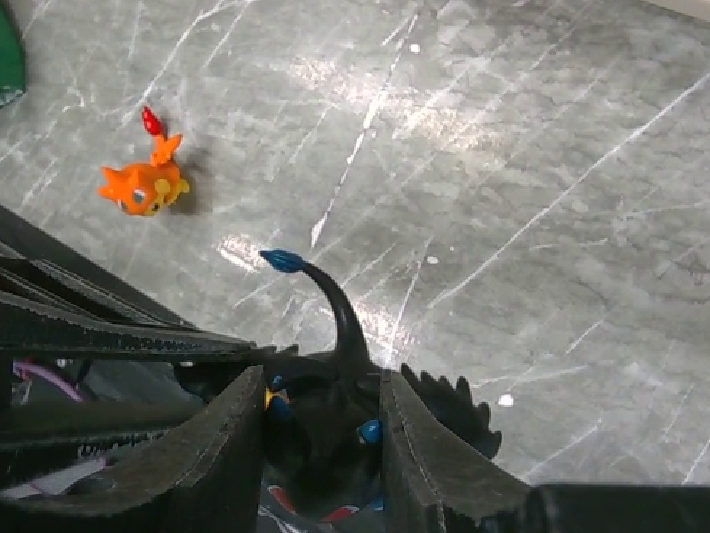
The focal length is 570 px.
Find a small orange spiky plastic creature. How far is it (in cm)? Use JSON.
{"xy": [144, 188], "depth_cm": 40.4}
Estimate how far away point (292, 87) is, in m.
0.41
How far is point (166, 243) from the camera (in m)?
0.47
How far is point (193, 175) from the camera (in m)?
0.45
